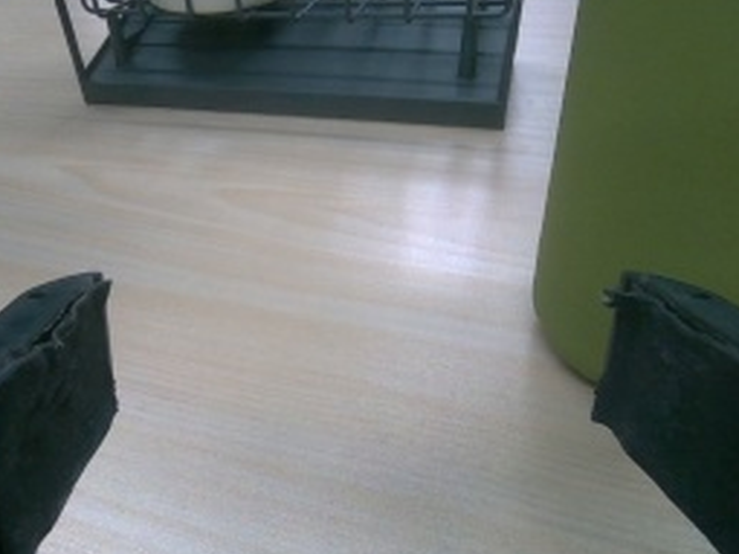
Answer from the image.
how far between pixel column 363, row 265 and pixel column 407, row 134
Measure in m. 0.102
Compare pixel column 407, row 134 with pixel column 363, row 265: which one is closer to the camera? pixel column 363, row 265
What distance separates pixel column 511, row 123 from the camera in m? 0.307
If you measured straight from pixel column 152, row 7 to pixel column 253, row 517 with a ruler, what would you get in m? 0.309
What depth does the camera see pixel column 152, row 7 at in m? 0.348
How far is pixel column 699, row 123 from where the picture was taken in m? 0.126
